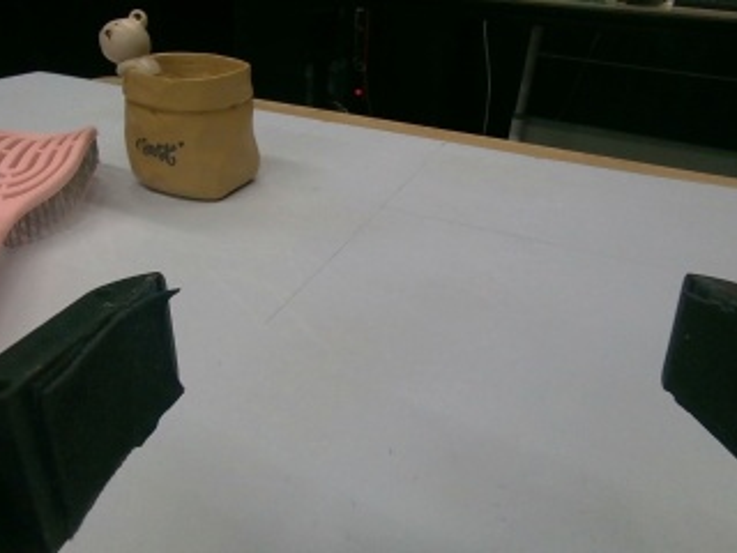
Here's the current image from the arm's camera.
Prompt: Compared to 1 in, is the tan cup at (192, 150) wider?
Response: yes

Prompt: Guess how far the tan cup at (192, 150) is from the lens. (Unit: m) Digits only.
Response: 0.300

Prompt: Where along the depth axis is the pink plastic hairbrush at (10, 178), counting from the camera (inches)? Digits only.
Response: 10.7

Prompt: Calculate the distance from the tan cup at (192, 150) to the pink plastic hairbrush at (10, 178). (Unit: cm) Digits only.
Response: 9.7

